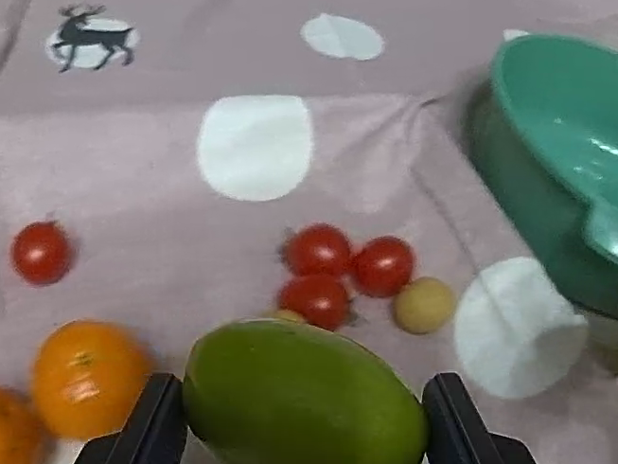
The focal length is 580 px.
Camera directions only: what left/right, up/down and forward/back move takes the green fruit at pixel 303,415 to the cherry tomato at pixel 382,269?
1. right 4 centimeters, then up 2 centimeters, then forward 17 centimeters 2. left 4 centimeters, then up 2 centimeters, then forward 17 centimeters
1
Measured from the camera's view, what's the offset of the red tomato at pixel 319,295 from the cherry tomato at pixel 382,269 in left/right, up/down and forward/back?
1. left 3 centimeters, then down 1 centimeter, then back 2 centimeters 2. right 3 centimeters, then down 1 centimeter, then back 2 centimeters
1
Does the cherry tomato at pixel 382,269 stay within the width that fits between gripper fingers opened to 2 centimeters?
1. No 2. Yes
1
